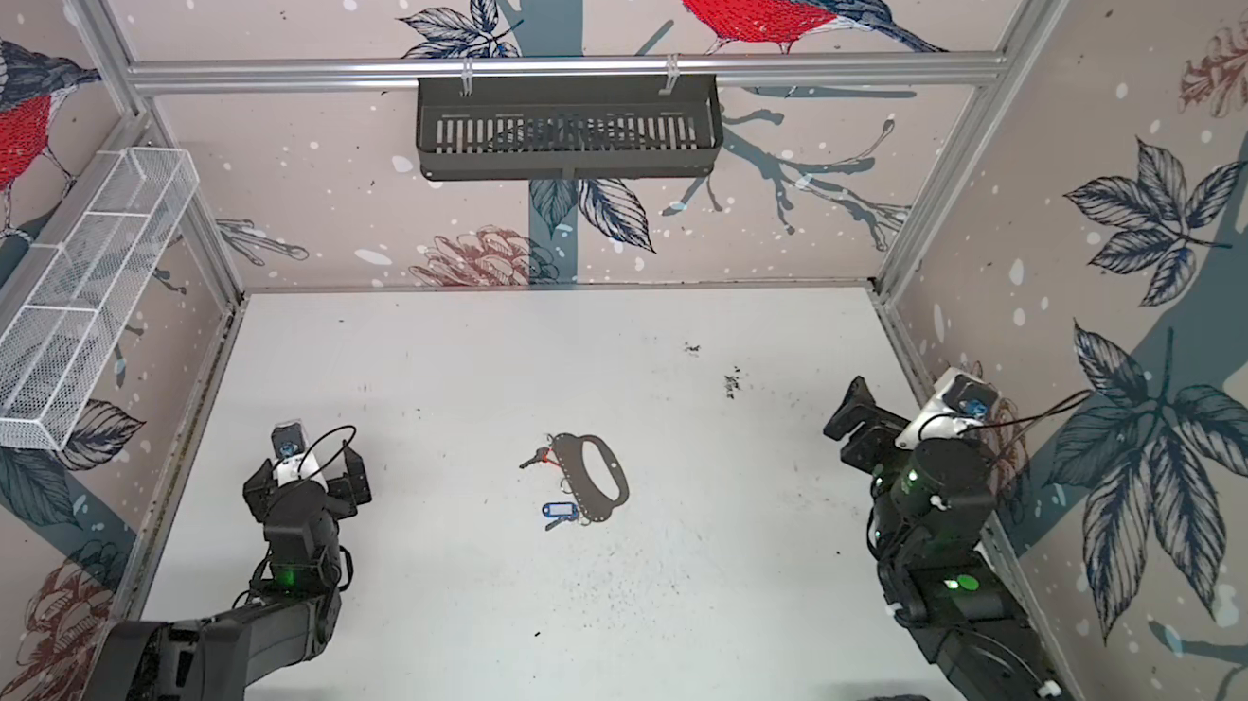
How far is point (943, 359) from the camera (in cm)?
111.7
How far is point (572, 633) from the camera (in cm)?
85.9
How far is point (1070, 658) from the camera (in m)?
0.869
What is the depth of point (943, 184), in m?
1.092
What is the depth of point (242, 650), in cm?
48.0
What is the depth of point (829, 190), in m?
1.150
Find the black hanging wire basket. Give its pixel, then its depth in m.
(521, 128), 1.107 m
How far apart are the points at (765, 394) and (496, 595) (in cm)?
52.8
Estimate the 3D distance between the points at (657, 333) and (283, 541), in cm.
71.6
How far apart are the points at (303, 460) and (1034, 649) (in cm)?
68.6
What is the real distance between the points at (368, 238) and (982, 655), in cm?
103.1
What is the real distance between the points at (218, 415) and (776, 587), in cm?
86.6
